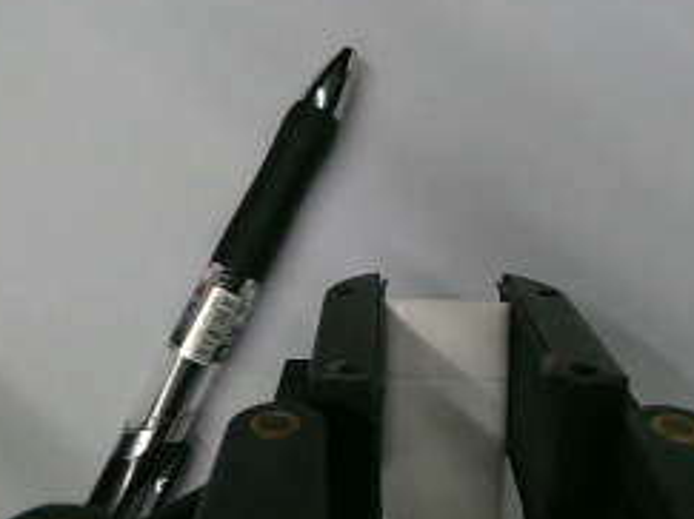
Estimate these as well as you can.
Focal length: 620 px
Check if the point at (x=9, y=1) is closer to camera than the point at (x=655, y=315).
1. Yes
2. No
2

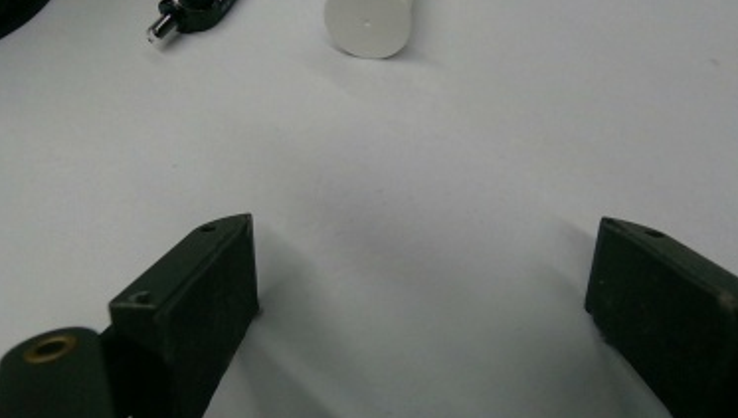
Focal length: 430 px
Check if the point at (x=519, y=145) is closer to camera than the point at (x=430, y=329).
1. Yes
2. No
2

